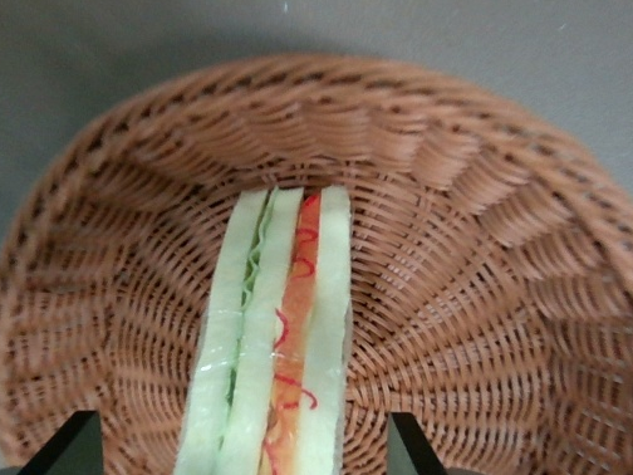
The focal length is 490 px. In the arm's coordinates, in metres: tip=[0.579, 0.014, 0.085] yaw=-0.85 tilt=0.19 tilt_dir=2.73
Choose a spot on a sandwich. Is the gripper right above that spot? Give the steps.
Sandwich: pixel (270, 382)
Going straight down, the gripper lands at: (248, 418)
Offset right in the image ≈ 0.008 m
Offset up in the image ≈ 0.013 m
Image right, in the arm's axes = (cos(yaw), sin(yaw)) = (cos(-0.85), sin(-0.85)) = (0.660, -0.751)
Image up, in the arm's axes = (-sin(yaw), cos(yaw)) = (0.751, 0.660)
Move = offset right × image right + offset up × image up = 0.008 × (0.660, -0.751) + 0.013 × (0.751, 0.660) = (0.015, 0.003) m
Target = tip + move = (0.579, 0.014) + (0.015, 0.003) = (0.594, 0.017) m
Length of the move = √(0.015² + 0.003²) = 0.015 m
Lined up (within 0.02 m)? 0.015 < 0.02, so yes
